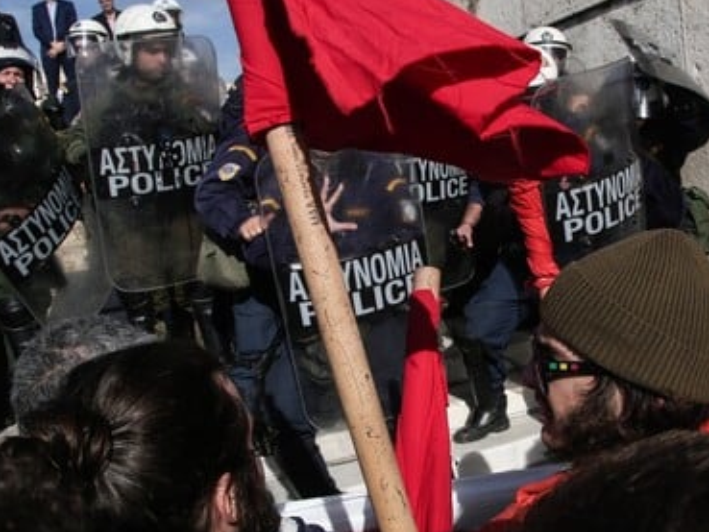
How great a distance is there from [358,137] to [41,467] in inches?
29.3

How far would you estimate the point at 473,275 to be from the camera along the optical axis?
403 centimetres

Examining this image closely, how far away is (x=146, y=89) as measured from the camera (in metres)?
3.67

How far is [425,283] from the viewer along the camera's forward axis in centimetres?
169

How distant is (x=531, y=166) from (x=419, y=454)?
55 centimetres

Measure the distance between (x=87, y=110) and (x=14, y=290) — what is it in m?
0.89

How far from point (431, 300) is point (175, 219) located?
93.8 inches

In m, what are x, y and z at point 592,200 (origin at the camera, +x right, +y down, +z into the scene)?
(1.08, -0.30, 3.58)

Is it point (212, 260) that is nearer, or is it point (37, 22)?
point (212, 260)

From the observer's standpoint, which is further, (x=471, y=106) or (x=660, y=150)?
(x=660, y=150)

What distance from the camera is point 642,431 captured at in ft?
3.99

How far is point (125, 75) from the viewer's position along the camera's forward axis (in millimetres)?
3648

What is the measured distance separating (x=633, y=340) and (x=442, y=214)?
106 inches

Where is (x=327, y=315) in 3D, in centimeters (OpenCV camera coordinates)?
(-4, 7, 121)

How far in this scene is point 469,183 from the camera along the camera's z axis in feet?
12.7

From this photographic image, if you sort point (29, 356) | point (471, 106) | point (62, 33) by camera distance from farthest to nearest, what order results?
point (62, 33), point (29, 356), point (471, 106)

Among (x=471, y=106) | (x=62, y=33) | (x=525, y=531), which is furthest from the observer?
(x=62, y=33)

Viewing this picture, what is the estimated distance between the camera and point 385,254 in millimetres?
2972

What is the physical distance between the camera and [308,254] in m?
1.20

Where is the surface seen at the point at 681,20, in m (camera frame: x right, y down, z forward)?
(1.67, -1.27, 3.98)

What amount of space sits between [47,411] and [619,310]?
852 mm

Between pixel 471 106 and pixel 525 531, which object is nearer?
pixel 525 531

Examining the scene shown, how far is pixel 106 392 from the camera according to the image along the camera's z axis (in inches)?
47.5
